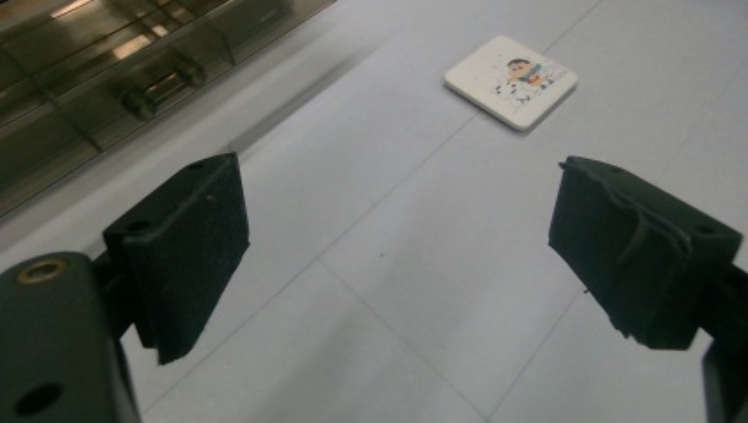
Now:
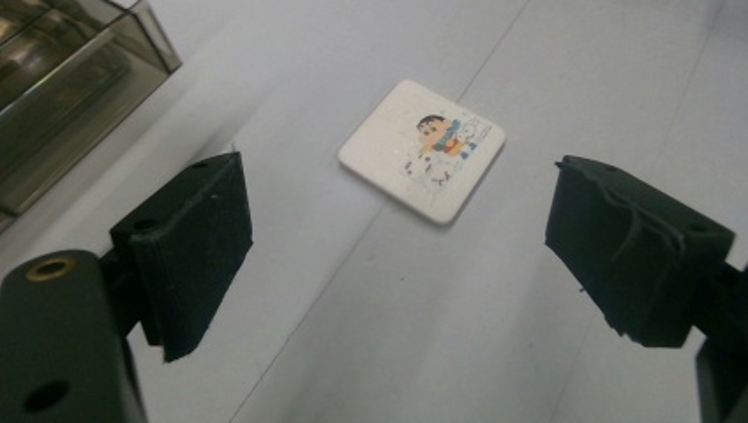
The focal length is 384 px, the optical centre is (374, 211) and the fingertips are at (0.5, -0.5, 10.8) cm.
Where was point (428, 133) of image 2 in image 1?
[515, 70]
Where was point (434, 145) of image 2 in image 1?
[520, 77]
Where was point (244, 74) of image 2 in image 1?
[375, 22]
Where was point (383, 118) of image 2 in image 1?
[481, 57]
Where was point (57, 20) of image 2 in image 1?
out of view
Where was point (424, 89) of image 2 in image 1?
[515, 42]
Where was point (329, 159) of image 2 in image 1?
[436, 78]
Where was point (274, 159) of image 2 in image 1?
[393, 75]
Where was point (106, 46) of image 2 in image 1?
out of view
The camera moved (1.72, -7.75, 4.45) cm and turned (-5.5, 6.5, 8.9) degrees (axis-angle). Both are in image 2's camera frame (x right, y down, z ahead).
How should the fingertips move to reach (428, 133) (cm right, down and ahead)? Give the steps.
In image 1: (515, 70)
Lens distortion: small
Without the rotation = (515, 70) rotated by (5.5, -6.5, -8.9) degrees = (446, 15)
Parallax in y = 15 - 133 = -118 px
Pixels from centre = 15 - 211 = -196 px
Depth = (focal length · move down - pixels from centre · move ahead) / parallax = (384 · (-7.75) - (-196) · 4.45) / (-118) = (-2976 - (-872.2)) / (-118) = -2103.8 / (-118) = 17.8 cm
Right of the camera = (x - centre x) · depth / focal length = (428 - 374) · 17.8 / 384 = 2.5 cm
Down from the camera = (y - centre y) · depth / focal length = (133 - 211) · 17.8 / 384 = -3.6 cm
From the fingertips = (right, down, depth) - fingertips = (2.5, -3.6, 17.8) - (0.5, -0.5, 10.8) = (2.0, -3.1, 7.0) cm
Would closing now pinch that exact spot? no
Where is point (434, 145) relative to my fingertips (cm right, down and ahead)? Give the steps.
In image 1: (520, 77)
Lens distortion: small
Without the rotation = (520, 77) rotated by (5.5, -6.5, -8.9) degrees = (452, 21)
Parallax in y = 21 - 145 = -124 px
Pixels from centre = 21 - 211 = -190 px
Depth = (focal length · move down - pixels from centre · move ahead) / parallax = (384 · (-7.75) - (-190) · 4.45) / (-124) = (-2976 - (-845.5)) / (-124) = -2130.5 / (-124) = 17.2 cm
Right of the camera = (x - centre x) · depth / focal length = (434 - 374) · 17.2 / 384 = 2.7 cm
Down from the camera = (y - centre y) · depth / focal length = (145 - 211) · 17.2 / 384 = -3.0 cm
From the fingertips = (right, down, depth) - fingertips = (2.7, -3.0, 17.2) - (0.5, -0.5, 10.8) = (2.2, -2.5, 6.4) cm
Would closing now pinch that exact spot? no
